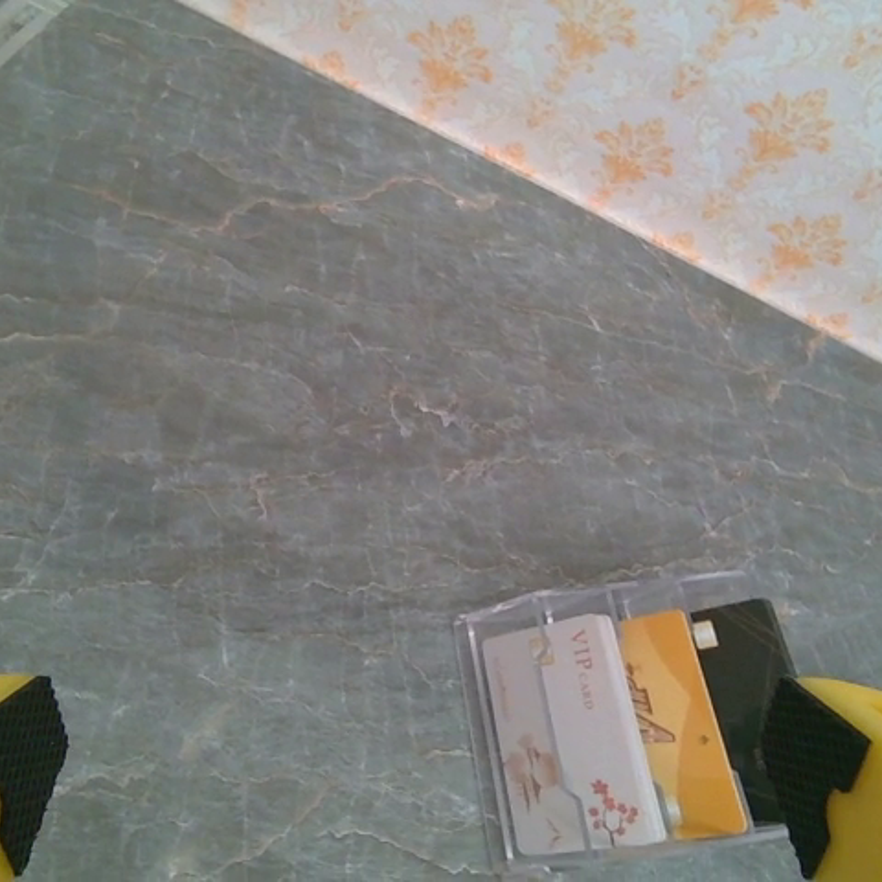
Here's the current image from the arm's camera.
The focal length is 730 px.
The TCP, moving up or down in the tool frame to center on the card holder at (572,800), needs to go 17.8 centimetres down.
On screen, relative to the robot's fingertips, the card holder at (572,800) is lower.
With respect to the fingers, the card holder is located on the right.
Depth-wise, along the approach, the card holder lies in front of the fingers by 12.5 centimetres.
